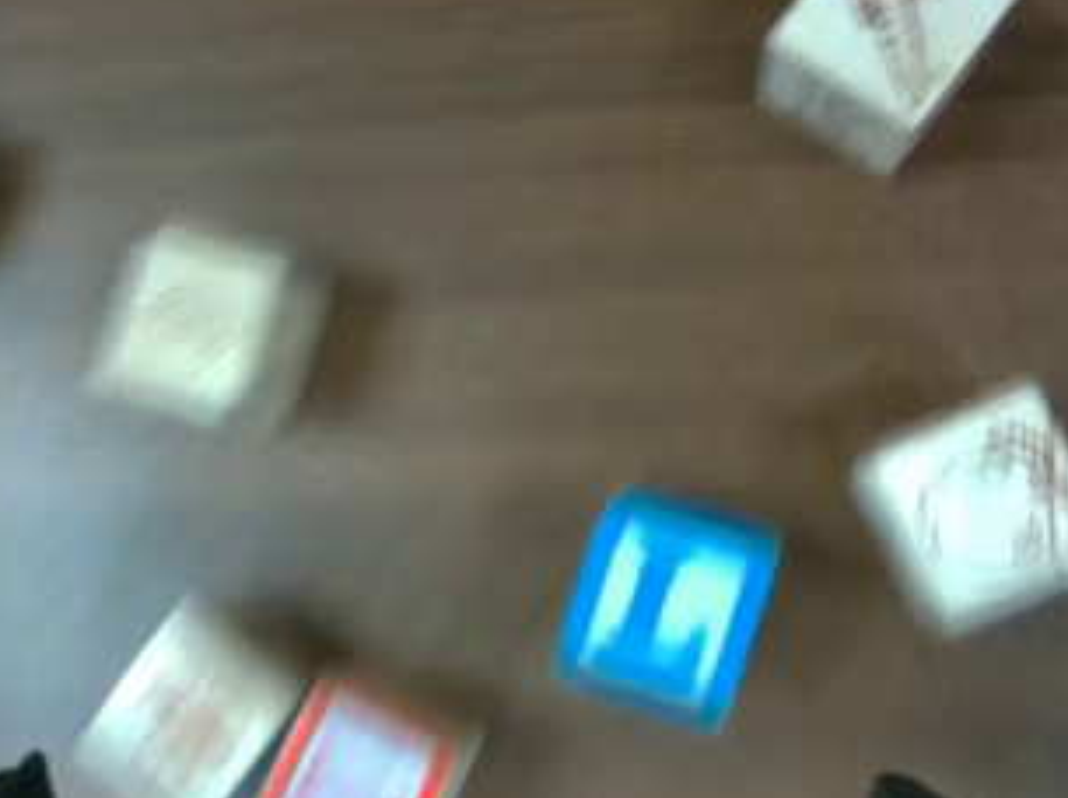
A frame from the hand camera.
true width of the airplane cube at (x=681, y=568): 3.0 centimetres
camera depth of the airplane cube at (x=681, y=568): 19.3 centimetres
